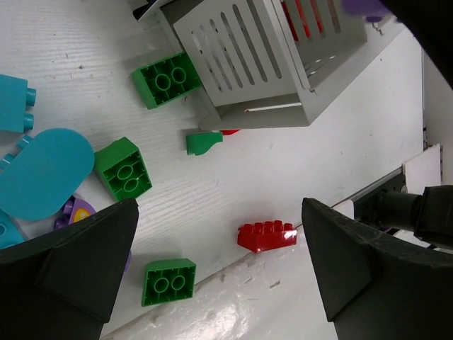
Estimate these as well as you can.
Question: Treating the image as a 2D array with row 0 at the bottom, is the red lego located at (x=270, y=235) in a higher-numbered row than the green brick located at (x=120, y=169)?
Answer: no

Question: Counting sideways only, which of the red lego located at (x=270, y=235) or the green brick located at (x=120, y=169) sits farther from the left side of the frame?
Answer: the red lego

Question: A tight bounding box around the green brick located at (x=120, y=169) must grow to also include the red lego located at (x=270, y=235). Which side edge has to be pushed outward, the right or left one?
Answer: right

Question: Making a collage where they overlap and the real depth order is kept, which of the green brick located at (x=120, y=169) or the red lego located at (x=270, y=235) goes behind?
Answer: the red lego

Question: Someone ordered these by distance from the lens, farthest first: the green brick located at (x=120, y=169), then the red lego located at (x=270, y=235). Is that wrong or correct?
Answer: wrong

